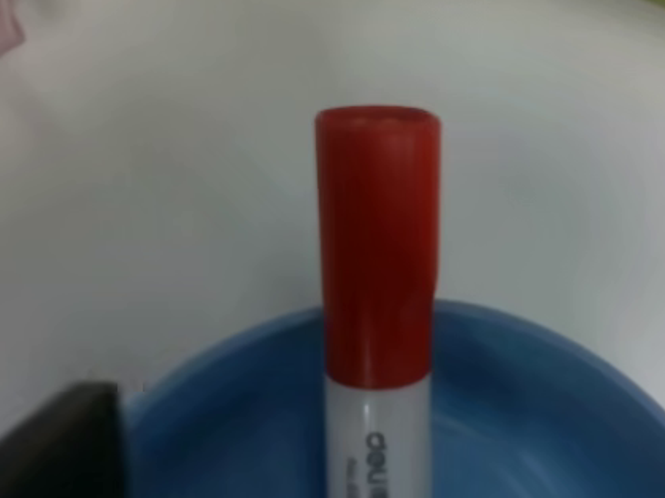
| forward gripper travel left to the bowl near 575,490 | 5.4 centimeters |
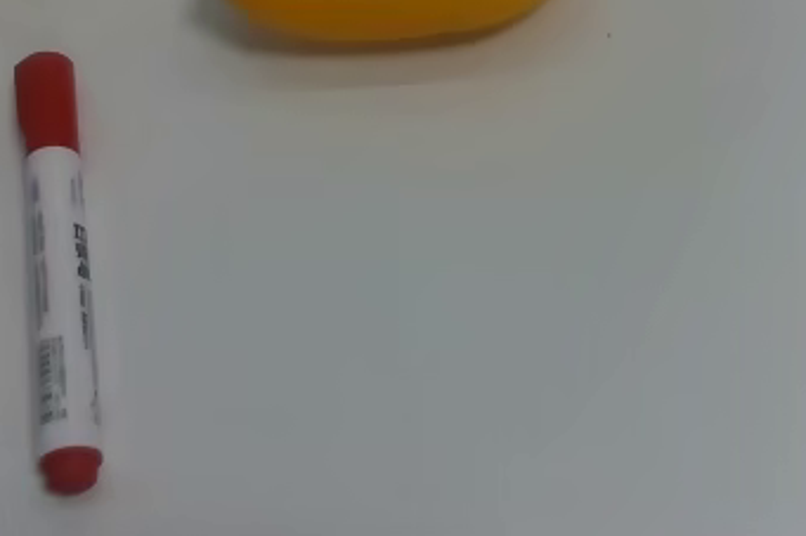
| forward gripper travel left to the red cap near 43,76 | 33.2 centimeters |
